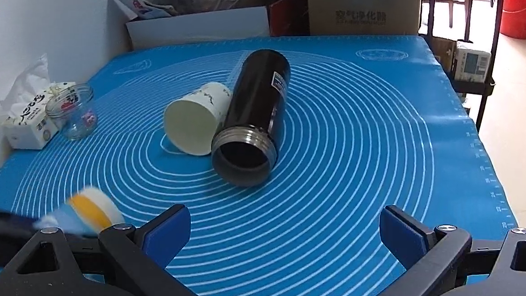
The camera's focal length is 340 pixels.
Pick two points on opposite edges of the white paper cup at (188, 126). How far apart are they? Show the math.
Physical span: about 8.3 cm
Edge pixels: (179, 150), (207, 83)
Span in the image = sqrt((207 - 179)^2 + (150 - 83)^2) = 73 px
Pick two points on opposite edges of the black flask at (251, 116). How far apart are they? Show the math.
Physical span: about 5.8 cm
Edge pixels: (228, 107), (281, 128)
Span in the image = sqrt((281 - 228)^2 + (128 - 107)^2) = 57 px
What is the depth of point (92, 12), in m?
0.604
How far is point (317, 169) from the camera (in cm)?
33.1
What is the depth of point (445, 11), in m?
1.583
